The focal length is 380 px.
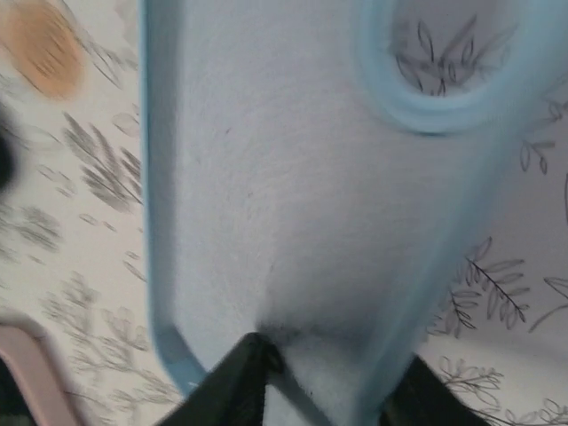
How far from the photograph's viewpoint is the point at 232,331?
4.90 inches

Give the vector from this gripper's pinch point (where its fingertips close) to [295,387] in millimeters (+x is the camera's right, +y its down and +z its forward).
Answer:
(-6, 21, 26)

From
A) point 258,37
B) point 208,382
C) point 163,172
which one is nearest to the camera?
point 208,382

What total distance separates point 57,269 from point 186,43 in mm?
106

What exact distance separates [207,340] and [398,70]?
102mm

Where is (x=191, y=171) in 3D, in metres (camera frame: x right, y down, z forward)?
(-0.027, -0.012, 0.113)

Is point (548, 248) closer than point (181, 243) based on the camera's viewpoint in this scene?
Yes

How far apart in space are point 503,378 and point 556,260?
0.119 ft

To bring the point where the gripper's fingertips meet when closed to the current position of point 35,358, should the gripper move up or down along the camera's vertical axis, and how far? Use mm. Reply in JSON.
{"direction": "down", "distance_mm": 27}

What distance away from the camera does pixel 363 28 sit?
82 mm

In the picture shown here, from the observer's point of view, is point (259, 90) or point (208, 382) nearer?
point (208, 382)

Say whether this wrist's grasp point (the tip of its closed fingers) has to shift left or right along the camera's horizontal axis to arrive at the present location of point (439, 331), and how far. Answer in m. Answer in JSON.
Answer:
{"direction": "right", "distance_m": 0.032}

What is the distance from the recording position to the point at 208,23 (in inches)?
3.77

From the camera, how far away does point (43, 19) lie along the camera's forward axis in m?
0.117

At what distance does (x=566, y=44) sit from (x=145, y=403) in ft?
0.597

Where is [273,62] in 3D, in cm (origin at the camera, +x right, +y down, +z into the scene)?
(-0.2, -3.6, 9.2)

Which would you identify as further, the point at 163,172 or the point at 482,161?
the point at 163,172

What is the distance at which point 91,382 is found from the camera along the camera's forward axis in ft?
0.560

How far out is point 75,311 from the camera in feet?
0.519

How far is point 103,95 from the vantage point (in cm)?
11.8

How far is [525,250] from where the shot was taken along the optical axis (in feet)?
0.274

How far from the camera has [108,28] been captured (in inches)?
4.31

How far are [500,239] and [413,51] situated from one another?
0.155 feet

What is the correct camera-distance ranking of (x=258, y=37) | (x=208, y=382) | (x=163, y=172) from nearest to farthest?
(x=208, y=382), (x=258, y=37), (x=163, y=172)

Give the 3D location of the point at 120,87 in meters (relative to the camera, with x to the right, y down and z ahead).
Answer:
(-0.047, -0.036, 0.114)

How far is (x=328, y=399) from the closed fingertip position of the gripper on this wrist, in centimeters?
3.1

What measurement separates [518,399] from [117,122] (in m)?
0.138
